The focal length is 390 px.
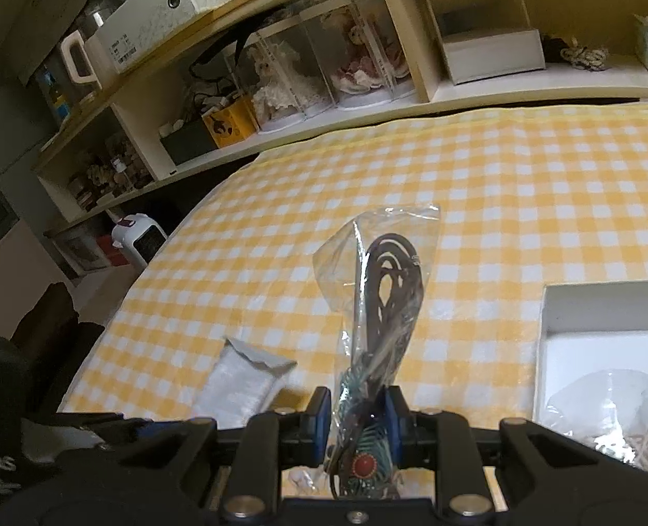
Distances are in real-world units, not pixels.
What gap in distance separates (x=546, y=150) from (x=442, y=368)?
308mm

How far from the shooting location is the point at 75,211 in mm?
1306

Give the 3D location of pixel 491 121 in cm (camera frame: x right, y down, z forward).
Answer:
(22.9, -20.4, 48.1)

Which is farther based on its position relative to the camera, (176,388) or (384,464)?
(176,388)

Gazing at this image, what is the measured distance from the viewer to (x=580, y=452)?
6.1cm

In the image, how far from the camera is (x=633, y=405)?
6.27 inches

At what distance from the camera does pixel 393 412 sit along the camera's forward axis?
103 millimetres

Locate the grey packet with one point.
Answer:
[244, 381]

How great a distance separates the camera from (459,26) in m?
0.602

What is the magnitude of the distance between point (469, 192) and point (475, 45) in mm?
332

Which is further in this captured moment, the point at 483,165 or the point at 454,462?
the point at 483,165

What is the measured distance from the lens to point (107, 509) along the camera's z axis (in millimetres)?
46

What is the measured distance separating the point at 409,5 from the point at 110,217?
3.578 ft

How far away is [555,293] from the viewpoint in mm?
232

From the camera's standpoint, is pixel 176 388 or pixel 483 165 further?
pixel 483 165

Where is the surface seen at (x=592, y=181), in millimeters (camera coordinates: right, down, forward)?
(285, -96, 335)

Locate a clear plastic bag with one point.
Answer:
(388, 277)

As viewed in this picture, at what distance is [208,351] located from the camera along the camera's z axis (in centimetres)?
39.3

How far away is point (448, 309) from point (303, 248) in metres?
0.196

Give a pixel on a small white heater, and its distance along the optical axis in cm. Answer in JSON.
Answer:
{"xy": [137, 240], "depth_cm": 83.2}
